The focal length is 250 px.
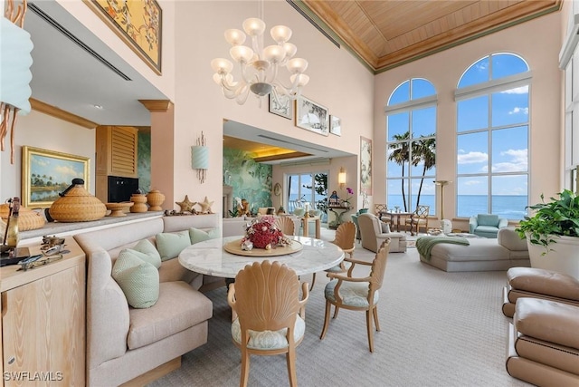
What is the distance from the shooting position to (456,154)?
754cm

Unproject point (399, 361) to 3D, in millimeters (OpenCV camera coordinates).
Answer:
(846, 1288, 1896)

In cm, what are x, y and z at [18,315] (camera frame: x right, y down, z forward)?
(-111, 50, 101)

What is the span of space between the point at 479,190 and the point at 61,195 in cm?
914

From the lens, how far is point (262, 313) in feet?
4.56

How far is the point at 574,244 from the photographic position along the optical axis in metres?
2.64

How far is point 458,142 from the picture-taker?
7523 mm

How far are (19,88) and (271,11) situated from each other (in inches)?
219

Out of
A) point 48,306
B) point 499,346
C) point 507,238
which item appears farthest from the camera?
point 507,238

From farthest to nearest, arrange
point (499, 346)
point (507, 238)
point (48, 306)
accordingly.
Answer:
1. point (507, 238)
2. point (499, 346)
3. point (48, 306)

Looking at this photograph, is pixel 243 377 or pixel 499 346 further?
pixel 499 346

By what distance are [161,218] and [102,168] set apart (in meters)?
2.99

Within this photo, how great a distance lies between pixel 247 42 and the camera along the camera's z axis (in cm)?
489

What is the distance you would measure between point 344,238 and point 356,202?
5406 millimetres

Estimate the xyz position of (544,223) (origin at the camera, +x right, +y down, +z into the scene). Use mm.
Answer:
(2947, 345, 2852)

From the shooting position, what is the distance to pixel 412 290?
332cm

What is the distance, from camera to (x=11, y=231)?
4.11 ft

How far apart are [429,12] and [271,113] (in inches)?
224

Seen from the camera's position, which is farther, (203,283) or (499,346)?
(203,283)

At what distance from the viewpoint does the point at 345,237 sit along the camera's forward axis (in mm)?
3078

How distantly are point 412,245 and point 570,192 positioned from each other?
3551 millimetres

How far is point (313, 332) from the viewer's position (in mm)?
2289

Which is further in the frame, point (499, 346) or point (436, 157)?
point (436, 157)
